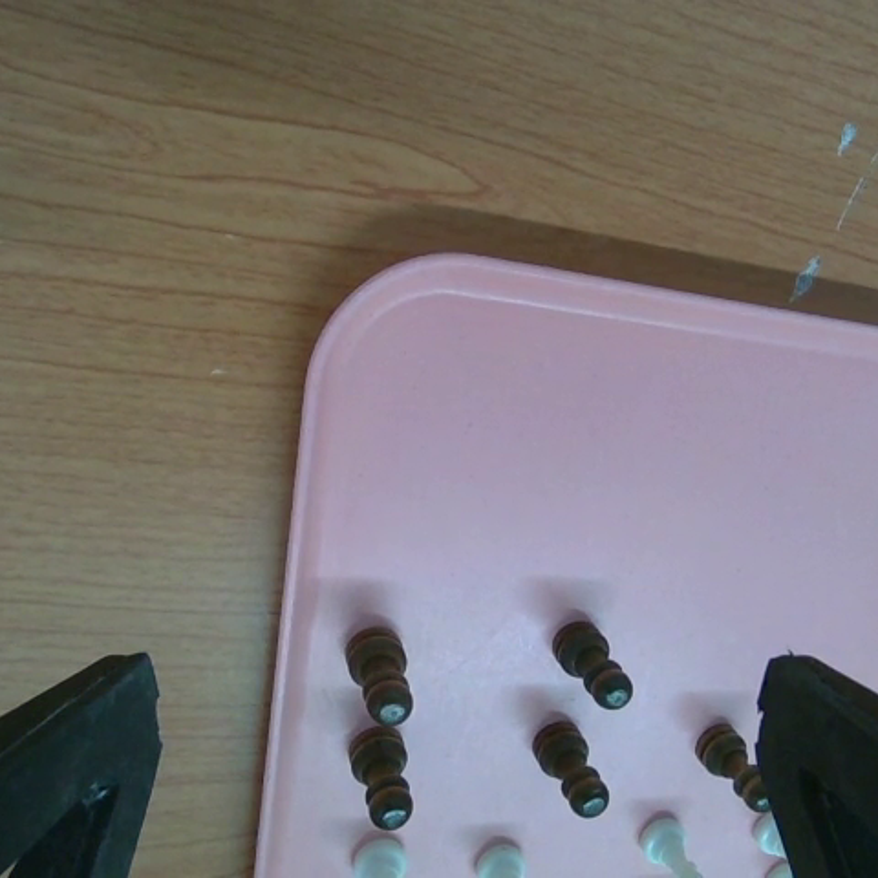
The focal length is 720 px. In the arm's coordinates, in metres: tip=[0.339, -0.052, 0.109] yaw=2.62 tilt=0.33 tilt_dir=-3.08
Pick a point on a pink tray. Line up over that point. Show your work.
Pink tray: pixel (736, 483)
Going straight down, the gripper lands at: (359, 489)
Offset right in the picture ≈ 0.112 m
Offset up in the picture ≈ -0.007 m
Picture right, in the arm's axes = (cos(yaw), sin(yaw)) = (cos(2.62), sin(2.62)) = (-0.867, 0.498)
Picture up, in the arm's axes = (-sin(yaw), cos(yaw)) = (-0.498, -0.867)
Move = offset right × picture right + offset up × picture up = 0.112 × (-0.867, 0.498) + (-0.007) × (-0.498, -0.867) = (-0.094, 0.062) m
New position = tip + move = (0.339, -0.052) + (-0.094, 0.062) = (0.245, 0.010) m
Distance to move = √((-0.094)² + 0.062²) = 0.113 m
Lined up before moving (within 0.02 m)? 0.113 ≥ 0.02, so no
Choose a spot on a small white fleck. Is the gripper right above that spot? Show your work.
Small white fleck: pixel (803, 282)
Going straight down, the gripper lands at: (359, 489)
Offset right in the picture ≈ 0.129 m
Offset up in the picture ≈ 0.051 m
Picture right, in the arm's axes = (cos(yaw), sin(yaw)) = (cos(2.62), sin(2.62)) = (-0.867, 0.498)
Picture up, in the arm's axes = (-sin(yaw), cos(yaw)) = (-0.498, -0.867)
Move = offset right × picture right + offset up × picture up = 0.129 × (-0.867, 0.498) + 0.051 × (-0.498, -0.867) = (-0.137, 0.020) m
New position = tip + move = (0.339, -0.052) + (-0.137, 0.020) = (0.202, -0.032) m
Distance to move = √((-0.137)² + 0.020²) = 0.138 m
Lined up (within 0.02 m)? 0.138 ≥ 0.02, so no
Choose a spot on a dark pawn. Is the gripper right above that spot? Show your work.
Dark pawn: pixel (580, 648)
Going straight down, the gripper lands at: (359, 489)
Offset right in the picture ≈ 0.060 m
Offset up in the picture ≈ -0.050 m
Picture right, in the arm's axes = (cos(yaw), sin(yaw)) = (cos(2.62), sin(2.62)) = (-0.867, 0.498)
Picture up, in the arm's axes = (-sin(yaw), cos(yaw)) = (-0.498, -0.867)
Move = offset right × picture right + offset up × picture up = 0.060 × (-0.867, 0.498) + (-0.050) × (-0.498, -0.867) = (-0.027, 0.073) m
New position = tip + move = (0.339, -0.052) + (-0.027, 0.073) = (0.312, 0.021) m
Distance to move = √((-0.027)² + 0.073²) = 0.078 m
Lined up (within 0.02 m)? 0.078 ≥ 0.02, so no
